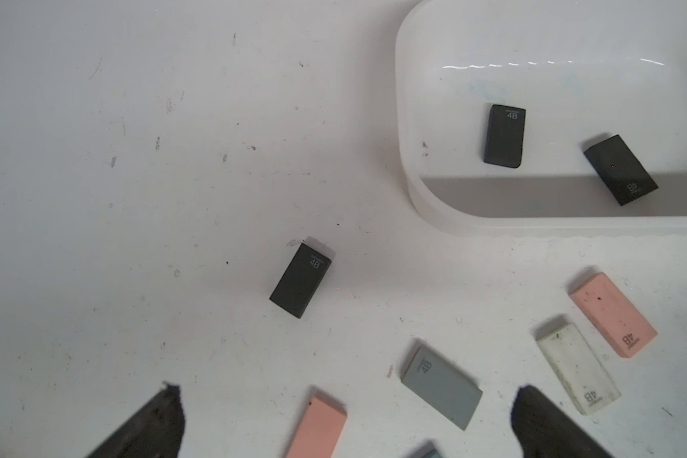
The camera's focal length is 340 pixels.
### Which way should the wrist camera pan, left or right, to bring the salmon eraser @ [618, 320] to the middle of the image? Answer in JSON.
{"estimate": "right"}

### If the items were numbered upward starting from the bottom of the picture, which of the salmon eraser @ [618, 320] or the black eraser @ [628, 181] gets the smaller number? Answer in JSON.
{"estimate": "the salmon eraser"}

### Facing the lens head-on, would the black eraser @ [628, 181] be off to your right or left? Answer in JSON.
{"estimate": "left"}

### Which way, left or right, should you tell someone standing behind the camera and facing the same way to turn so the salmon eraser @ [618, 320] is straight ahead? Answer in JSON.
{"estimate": "right"}

